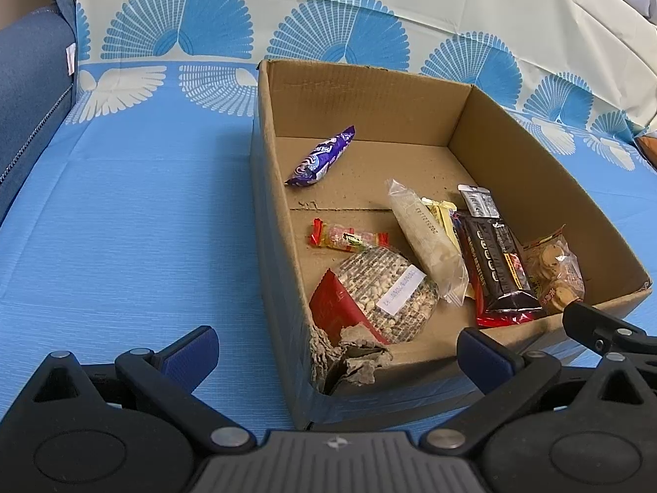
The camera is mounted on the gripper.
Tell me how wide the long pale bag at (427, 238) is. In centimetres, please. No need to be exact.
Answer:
I'd say 3 centimetres.
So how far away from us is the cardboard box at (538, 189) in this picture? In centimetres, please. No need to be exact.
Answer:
Estimated at 35 centimetres.
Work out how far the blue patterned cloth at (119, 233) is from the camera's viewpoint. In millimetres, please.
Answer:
Looks like 320 millimetres.
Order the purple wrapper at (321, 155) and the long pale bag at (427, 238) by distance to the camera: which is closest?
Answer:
Should be the long pale bag.
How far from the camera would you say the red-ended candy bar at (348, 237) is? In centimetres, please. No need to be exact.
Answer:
Somewhere near 32 centimetres.
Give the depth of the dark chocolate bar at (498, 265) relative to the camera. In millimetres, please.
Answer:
Its depth is about 297 millimetres.
